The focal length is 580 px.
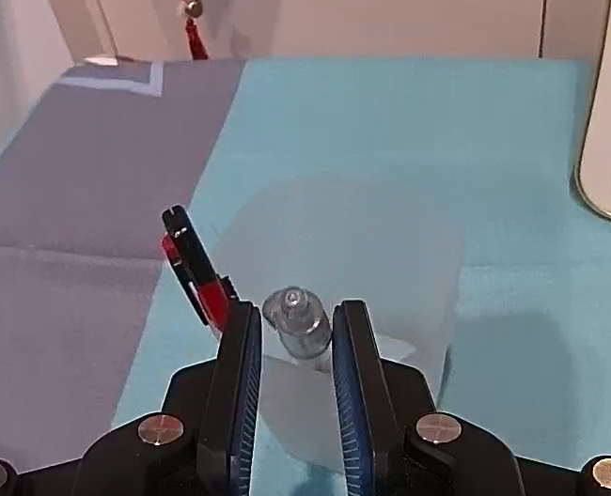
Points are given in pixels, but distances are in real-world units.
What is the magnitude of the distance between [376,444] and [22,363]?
0.24 meters

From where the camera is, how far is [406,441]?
0.264 feet

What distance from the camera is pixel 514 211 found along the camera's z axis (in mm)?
281

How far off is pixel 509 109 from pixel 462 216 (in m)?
0.10

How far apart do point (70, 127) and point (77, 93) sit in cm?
4.6

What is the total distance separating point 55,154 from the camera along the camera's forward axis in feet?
1.19

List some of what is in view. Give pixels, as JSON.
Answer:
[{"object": "cup", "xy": [345, 278]}]

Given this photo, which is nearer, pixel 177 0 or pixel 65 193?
pixel 65 193

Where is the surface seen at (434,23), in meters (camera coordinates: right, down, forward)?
(0.137, -0.232, 0.564)

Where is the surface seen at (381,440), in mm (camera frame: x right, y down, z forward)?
(11, 28, 80)

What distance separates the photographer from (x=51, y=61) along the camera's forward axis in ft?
2.09

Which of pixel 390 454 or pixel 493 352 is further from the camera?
pixel 493 352

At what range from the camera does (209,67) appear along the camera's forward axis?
40.5 centimetres

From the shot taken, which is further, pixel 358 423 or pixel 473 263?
pixel 473 263

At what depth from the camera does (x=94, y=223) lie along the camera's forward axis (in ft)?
1.04

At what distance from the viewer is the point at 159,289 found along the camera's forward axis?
0.28m

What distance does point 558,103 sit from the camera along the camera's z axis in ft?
1.08
